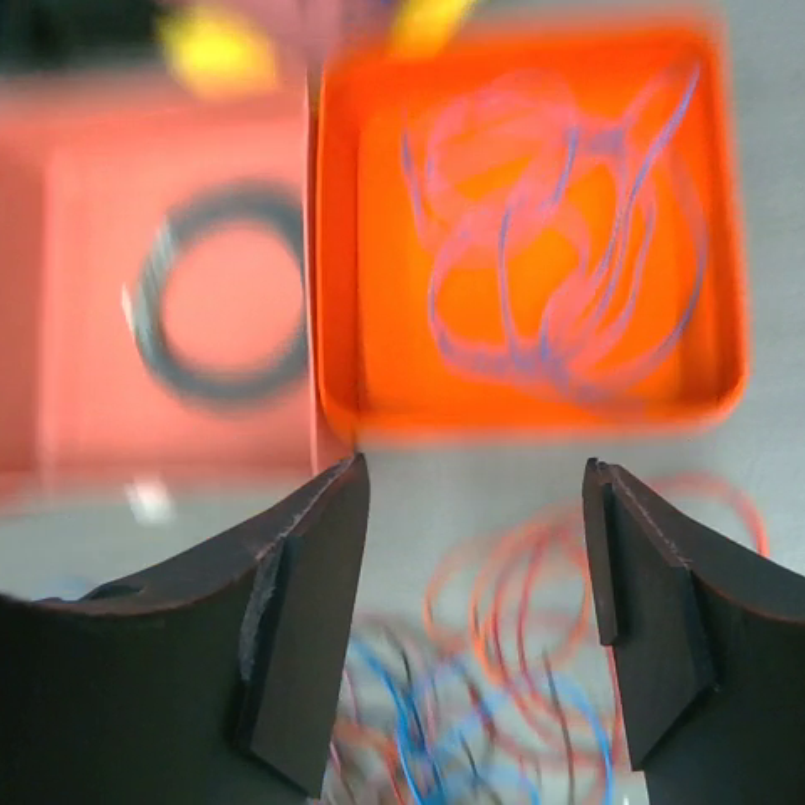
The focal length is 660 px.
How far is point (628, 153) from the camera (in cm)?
33.9
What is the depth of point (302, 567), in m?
0.098
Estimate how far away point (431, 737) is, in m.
0.316
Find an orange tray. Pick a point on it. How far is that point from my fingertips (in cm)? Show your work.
Where the fingertips would meet: pixel (478, 481), depth ≈ 14.9 cm
Orange tray: pixel (384, 381), depth ≈ 34.0 cm
Forward = object depth - fingertip depth = 34.0 - 14.9 = 19.1 cm
Right of the fingertips ≈ -5.2 cm
Down from the fingertips ≈ -2.8 cm
Distance = √(forward² + right² + down²) = √(19.1² + (-5.2)² + (-2.8)²) = 20.0 cm
